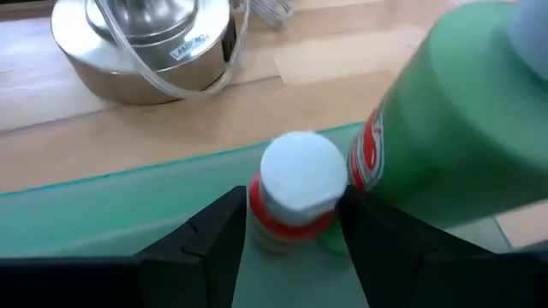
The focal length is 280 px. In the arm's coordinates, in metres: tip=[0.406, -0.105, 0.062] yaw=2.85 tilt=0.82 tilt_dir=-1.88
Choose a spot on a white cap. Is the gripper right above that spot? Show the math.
White cap: at (298, 185)
Going straight down, the gripper lands at: (299, 199)
Offset right in the image ≈ -0.003 m
Offset up in the image ≈ -0.001 m
Image right, in the arm's axes = (cos(yaw), sin(yaw)) = (cos(2.85), sin(2.85)) = (-0.958, 0.287)
Image up, in the arm's axes = (-sin(yaw), cos(yaw)) = (-0.287, -0.958)
Move = offset right * image right + offset up * image up = -0.003 * (-0.958, 0.287) + (-0.001) * (-0.287, -0.958) = (0.003, 0.000) m
Target = tip + move = (0.406, -0.105) + (0.003, 0.000) = (0.409, -0.105) m
Distance to move = sqrt(0.003^2 + 0.000^2) = 0.003 m
Lined up (within 0.02 m)? 0.003 < 0.02, so yes
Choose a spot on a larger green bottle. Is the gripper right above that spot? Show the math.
Larger green bottle: at (463, 120)
Going straight down, the gripper lands at: (299, 199)
Offset right in the image ≈ 0.028 m
Offset up in the image ≈ 0.000 m
Image right, in the arm's axes = (cos(yaw), sin(yaw)) = (cos(2.85), sin(2.85)) = (-0.958, 0.287)
Image up, in the arm's axes = (-sin(yaw), cos(yaw)) = (-0.287, -0.958)
Move = offset right * image right + offset up * image up = 0.028 * (-0.958, 0.287) + 0.000 * (-0.287, -0.958) = (-0.027, 0.008) m
Target = tip + move = (0.406, -0.105) + (-0.027, 0.008) = (0.379, -0.097) m
Distance to move = sqrt((-0.027)^2 + 0.008^2) = 0.028 m
Lined up (within 0.02 m)? 0.028 >= 0.02, so no
